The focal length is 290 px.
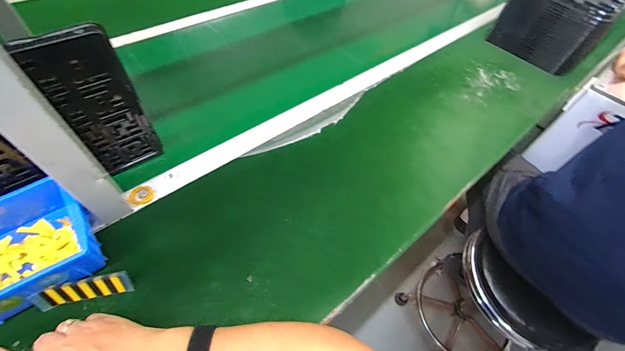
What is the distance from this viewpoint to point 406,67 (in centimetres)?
70.5

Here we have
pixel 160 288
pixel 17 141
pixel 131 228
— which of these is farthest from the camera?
pixel 131 228

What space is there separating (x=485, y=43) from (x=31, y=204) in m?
1.021

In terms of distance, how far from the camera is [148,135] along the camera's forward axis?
18.28 inches

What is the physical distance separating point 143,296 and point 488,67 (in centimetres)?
85.8

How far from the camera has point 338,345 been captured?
298 millimetres

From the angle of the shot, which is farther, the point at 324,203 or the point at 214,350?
the point at 324,203

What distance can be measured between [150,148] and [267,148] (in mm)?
196

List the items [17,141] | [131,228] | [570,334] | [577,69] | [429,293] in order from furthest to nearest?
[429,293] > [577,69] > [570,334] > [131,228] > [17,141]

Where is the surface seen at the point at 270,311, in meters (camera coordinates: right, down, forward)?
(-0.054, 0.175, 0.371)

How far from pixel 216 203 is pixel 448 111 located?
503 mm

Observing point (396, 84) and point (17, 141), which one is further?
point (396, 84)

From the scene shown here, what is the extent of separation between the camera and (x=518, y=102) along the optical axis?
652 mm

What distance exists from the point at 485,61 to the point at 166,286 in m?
0.847

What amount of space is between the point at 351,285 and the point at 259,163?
0.822ft

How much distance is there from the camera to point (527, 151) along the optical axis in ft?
2.883

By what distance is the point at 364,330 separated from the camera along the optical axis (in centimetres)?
101.3

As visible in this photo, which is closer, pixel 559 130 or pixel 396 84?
pixel 396 84

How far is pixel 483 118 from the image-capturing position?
60.8 centimetres

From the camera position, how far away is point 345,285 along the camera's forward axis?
393mm

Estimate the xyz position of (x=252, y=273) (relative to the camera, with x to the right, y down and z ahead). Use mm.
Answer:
(-82, 135, 398)

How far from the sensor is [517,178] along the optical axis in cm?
73.6

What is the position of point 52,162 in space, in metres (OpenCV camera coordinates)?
(-0.280, -0.014, 0.310)
